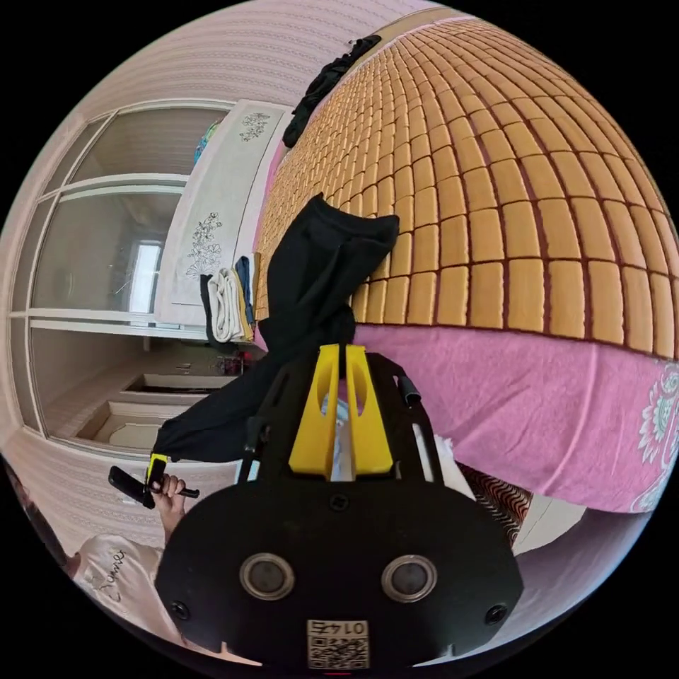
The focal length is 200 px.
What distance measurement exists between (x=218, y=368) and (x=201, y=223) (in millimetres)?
3001

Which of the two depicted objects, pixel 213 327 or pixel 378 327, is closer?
pixel 378 327

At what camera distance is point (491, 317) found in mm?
84

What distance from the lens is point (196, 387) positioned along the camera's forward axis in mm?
2599

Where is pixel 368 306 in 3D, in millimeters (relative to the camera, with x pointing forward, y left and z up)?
(163, -23, 33)

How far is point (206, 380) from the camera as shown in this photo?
2686 mm

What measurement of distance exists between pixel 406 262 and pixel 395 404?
10.3cm

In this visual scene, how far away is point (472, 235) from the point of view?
90mm

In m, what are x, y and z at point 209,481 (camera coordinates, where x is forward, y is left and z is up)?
(0.867, 0.786, -0.805)

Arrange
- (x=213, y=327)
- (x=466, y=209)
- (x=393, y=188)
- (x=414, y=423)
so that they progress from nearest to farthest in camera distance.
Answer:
(x=414, y=423), (x=466, y=209), (x=393, y=188), (x=213, y=327)

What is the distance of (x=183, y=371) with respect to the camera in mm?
2667

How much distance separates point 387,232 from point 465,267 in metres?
0.07

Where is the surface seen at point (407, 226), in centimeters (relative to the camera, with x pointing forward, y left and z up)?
(12.9, -5.1, 9.0)

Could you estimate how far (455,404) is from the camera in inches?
4.03

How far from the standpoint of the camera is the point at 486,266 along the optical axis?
0.09 meters

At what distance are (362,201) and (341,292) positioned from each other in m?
0.10

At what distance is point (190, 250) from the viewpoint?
0.74m

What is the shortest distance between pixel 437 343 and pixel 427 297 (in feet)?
0.10

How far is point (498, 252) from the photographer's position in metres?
0.08

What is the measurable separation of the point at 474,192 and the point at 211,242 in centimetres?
108.2

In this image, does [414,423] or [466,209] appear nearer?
[414,423]

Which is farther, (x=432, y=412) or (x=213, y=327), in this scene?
(x=213, y=327)

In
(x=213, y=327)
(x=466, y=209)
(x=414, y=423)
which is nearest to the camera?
(x=414, y=423)
